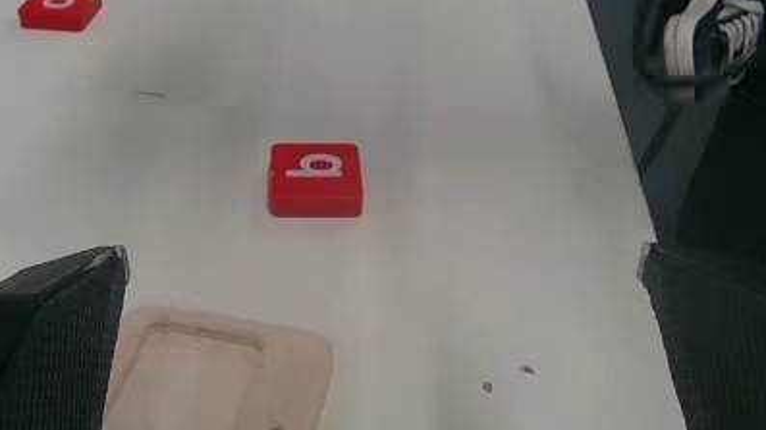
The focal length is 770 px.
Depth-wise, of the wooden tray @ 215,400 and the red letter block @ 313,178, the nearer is the wooden tray.
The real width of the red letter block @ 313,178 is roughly 1.2 in.
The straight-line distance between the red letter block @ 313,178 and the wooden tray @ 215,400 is 3.6 in.
